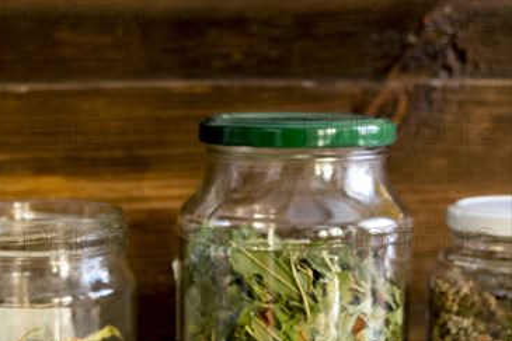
**What is the longest measurement of the green metal lid at 296,129 in mm? A rough figure will do. Reply in plain English.**
I make the green metal lid at 296,129 about 81 mm.

**Depth estimate for the glass rim at 41,214, please. (in mm) A rough figure will do. Reply in plain English.**
Somewhere near 844 mm.

**Between the glass jar at 292,302 and the glass rim at 41,214, what's the distance in mm? A rough figure will do. Reply in plain English.**
156 mm

